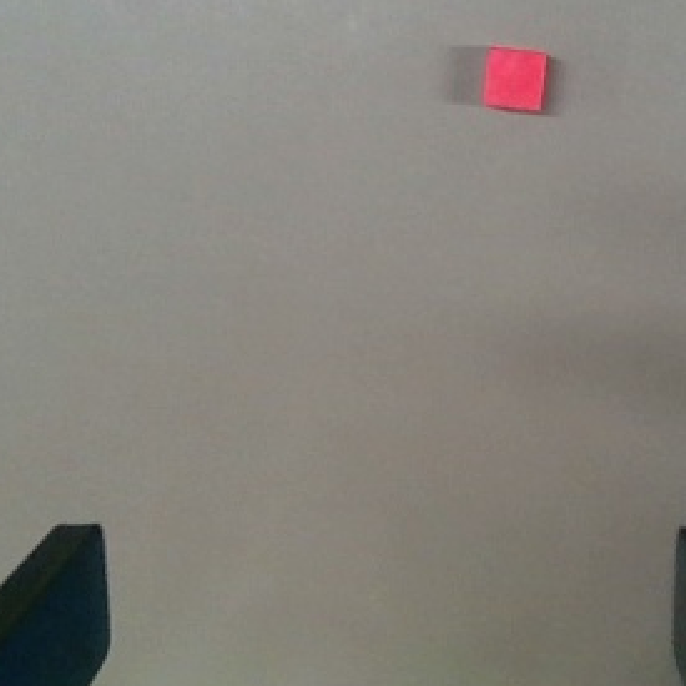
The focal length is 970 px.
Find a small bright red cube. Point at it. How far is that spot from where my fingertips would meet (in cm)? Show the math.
Where the fingertips would meet: pixel (393, 590), depth: about 16.4 cm
Small bright red cube: pixel (515, 71), depth: about 59.0 cm
Forward = object depth - fingertip depth = 59.0 - 16.4 = 42.6 cm
Right of the fingertips: about 4.7 cm
Down from the fingertips: about -15.6 cm
Straight-line distance = sqrt(forward^2 + right^2 + down^2) = sqrt(42.6^2 + 4.7^2 + (-15.6)^2) = 45.6 cm
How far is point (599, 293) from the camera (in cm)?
63.3
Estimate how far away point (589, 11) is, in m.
0.601
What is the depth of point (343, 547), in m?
0.671
